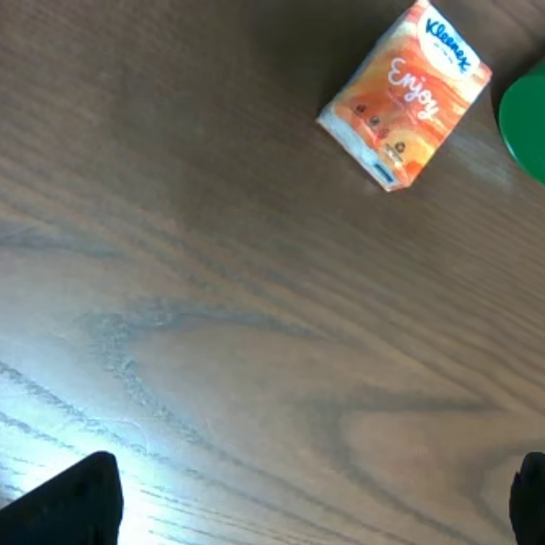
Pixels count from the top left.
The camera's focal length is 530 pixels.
Q: Starting from the middle of the photo, should the arm slide right or left to avoid the orange Kleenex tissue pack at pixel (392, 116)?
A: Left
Q: If a curtain were drawn across the photo starting from the right edge, would the orange Kleenex tissue pack at pixel (392, 116) be hidden before the centre is?
A: Yes
